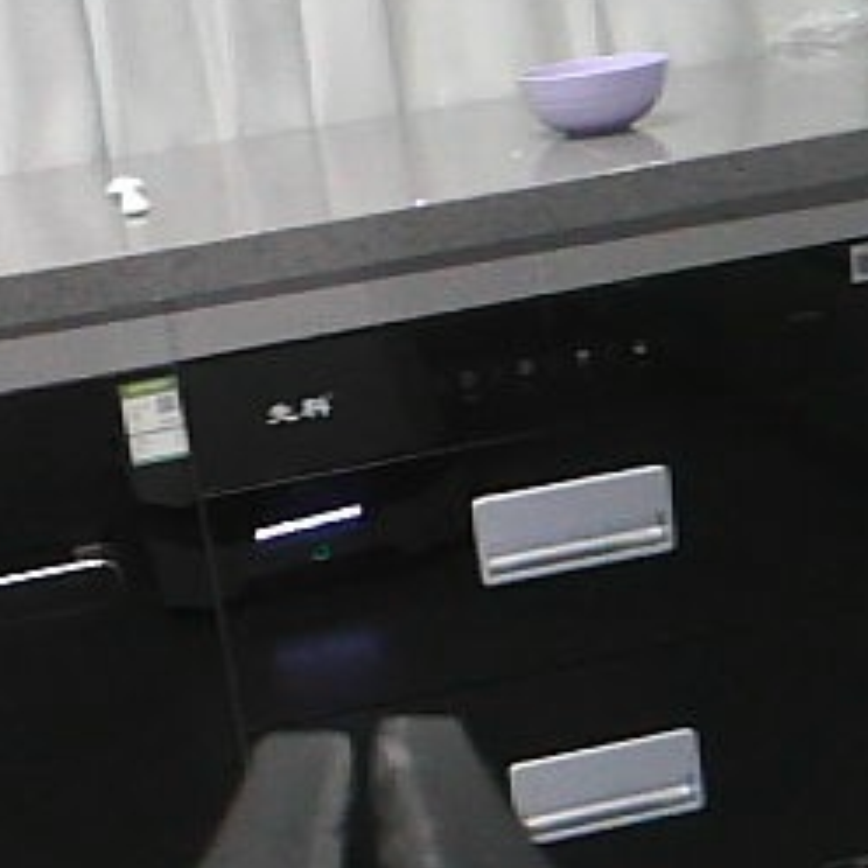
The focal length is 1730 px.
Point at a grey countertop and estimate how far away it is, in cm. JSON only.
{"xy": [323, 218], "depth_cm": 129.4}
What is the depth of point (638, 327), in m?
1.352
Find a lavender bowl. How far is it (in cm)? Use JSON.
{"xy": [596, 92], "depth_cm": 145.7}
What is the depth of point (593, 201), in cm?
130.8
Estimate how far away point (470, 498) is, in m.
1.365
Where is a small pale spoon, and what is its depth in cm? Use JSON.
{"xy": [127, 187], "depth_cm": 151.8}
